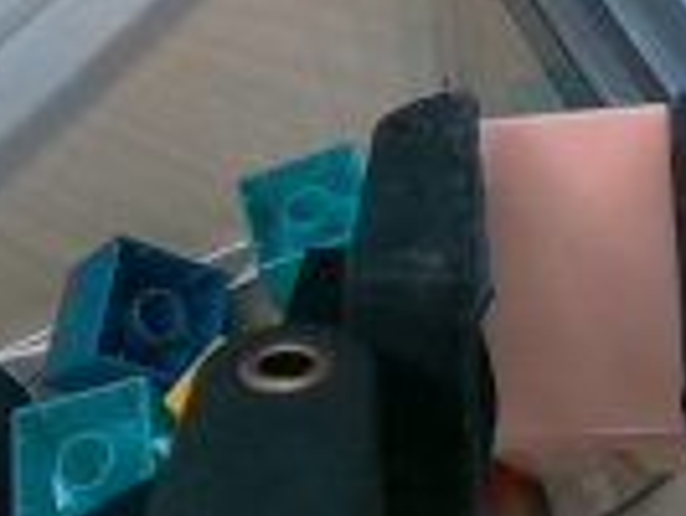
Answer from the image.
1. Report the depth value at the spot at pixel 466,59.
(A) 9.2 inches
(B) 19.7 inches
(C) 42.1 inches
(A) 9.2 inches
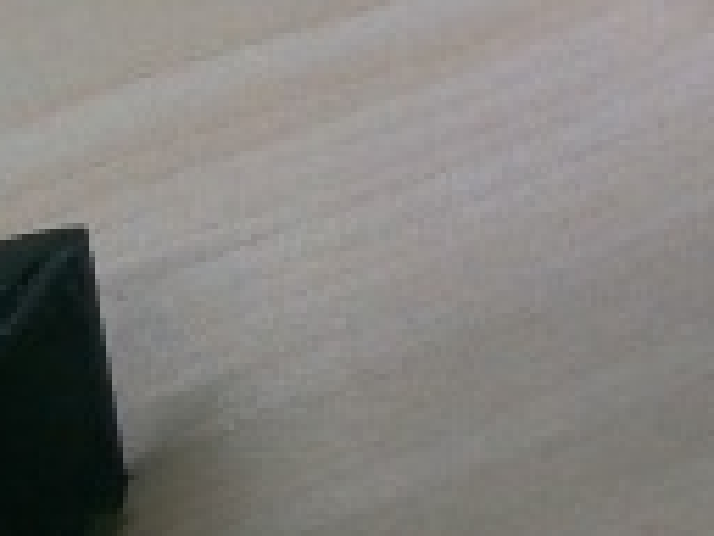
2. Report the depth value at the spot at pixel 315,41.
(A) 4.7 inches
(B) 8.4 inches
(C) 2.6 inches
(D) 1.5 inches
(A) 4.7 inches
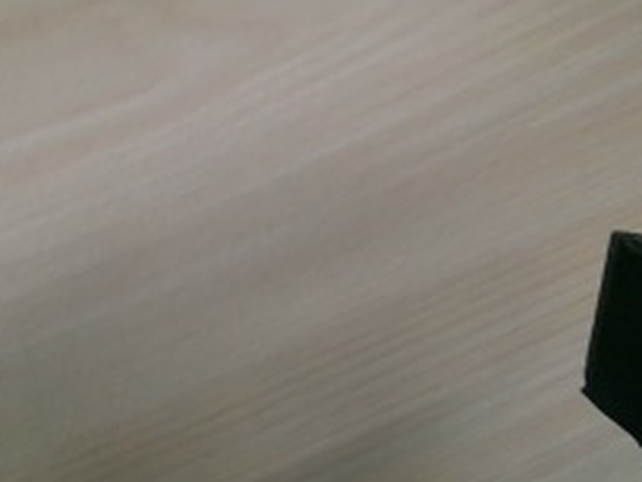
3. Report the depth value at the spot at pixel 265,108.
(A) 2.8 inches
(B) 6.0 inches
(B) 6.0 inches
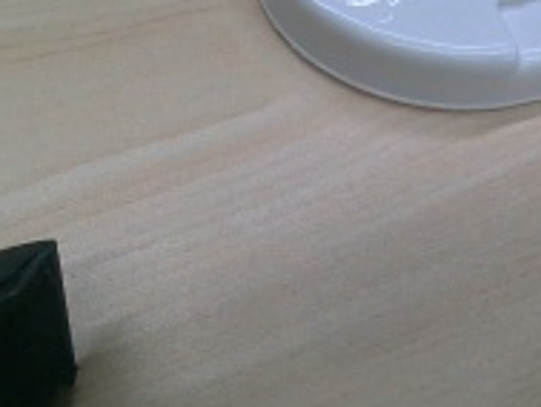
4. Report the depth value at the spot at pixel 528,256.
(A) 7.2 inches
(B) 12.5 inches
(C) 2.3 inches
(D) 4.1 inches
(D) 4.1 inches
